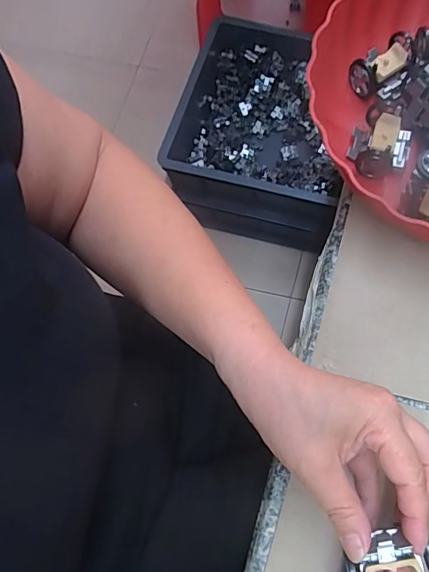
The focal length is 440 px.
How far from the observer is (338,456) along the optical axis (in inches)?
8.27

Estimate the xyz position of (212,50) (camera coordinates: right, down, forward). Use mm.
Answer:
(22, -563, 1241)

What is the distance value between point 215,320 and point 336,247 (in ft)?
0.421

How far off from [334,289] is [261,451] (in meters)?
0.188

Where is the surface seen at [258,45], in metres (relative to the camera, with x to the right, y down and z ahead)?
(0.133, -0.569, 1.205)

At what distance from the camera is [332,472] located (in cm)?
20.7

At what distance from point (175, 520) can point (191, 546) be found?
2.8 centimetres

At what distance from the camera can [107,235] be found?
304mm

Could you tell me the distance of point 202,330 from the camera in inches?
10.51

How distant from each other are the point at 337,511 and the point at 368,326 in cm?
13.9

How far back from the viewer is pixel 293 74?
1.187 m

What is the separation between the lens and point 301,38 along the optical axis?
1.174m

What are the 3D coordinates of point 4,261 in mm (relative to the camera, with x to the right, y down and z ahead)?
(-81, -6, 199)

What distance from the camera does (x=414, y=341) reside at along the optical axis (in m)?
0.293

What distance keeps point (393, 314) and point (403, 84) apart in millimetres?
191

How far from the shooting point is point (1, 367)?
0.193 m

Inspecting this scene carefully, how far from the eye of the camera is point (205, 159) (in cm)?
117.8
